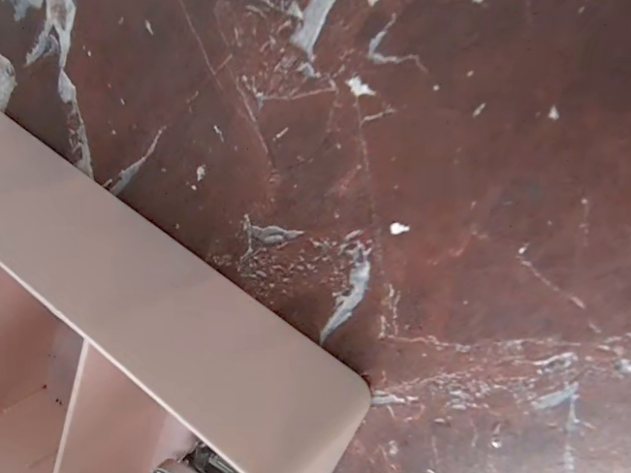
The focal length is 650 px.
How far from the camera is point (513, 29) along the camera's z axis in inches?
7.28

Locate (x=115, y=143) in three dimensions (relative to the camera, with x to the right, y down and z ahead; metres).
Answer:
(-0.080, -0.034, 0.256)

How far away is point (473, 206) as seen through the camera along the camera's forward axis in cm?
19.7

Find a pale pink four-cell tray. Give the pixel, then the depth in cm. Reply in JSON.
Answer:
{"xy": [127, 267], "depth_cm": 22.1}

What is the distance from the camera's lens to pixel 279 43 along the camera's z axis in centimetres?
21.5

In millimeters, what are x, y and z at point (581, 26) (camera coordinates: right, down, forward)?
(60, -45, 178)

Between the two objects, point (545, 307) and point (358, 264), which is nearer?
point (545, 307)

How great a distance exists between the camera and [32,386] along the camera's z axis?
30.1 cm

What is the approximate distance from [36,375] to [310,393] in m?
0.17

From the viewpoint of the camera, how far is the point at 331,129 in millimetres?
212

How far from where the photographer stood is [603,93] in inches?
7.04

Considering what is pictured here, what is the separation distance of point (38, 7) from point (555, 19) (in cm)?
19.1

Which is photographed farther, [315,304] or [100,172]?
[100,172]

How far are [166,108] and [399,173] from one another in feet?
0.30

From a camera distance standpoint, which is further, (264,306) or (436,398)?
(264,306)

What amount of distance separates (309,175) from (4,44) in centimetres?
15.6

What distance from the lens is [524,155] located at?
0.620 feet

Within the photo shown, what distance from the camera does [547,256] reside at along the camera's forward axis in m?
0.19
